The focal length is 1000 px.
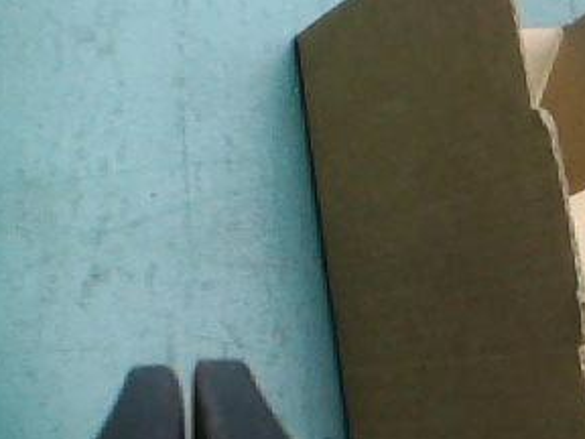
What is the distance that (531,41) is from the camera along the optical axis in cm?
37.1

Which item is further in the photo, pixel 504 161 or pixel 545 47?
pixel 545 47

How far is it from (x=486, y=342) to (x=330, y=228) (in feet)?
0.25

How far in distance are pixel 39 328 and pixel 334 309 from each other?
95 mm

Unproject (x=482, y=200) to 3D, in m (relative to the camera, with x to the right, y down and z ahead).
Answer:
(0.049, -0.005, 0.269)

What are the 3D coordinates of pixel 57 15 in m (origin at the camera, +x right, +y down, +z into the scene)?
(-0.076, -0.067, 0.320)

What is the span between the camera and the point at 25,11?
1.040 ft

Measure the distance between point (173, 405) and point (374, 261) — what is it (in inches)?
8.25

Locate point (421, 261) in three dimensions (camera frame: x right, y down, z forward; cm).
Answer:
(3.6, 1.2, 29.1)

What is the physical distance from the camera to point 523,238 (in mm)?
257

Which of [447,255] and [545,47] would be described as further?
[545,47]

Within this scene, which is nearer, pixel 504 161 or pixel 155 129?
pixel 504 161

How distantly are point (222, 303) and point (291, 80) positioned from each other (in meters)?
0.08

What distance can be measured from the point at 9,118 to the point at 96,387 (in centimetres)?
8.8

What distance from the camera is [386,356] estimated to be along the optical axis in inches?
12.08

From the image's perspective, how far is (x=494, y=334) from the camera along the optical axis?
10.52 inches

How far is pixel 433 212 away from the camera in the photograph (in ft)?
0.94

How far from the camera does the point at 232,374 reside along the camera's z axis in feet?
0.37

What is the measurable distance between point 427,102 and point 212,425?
199 mm

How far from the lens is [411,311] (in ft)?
0.97

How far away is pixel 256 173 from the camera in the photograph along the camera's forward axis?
13.10 inches
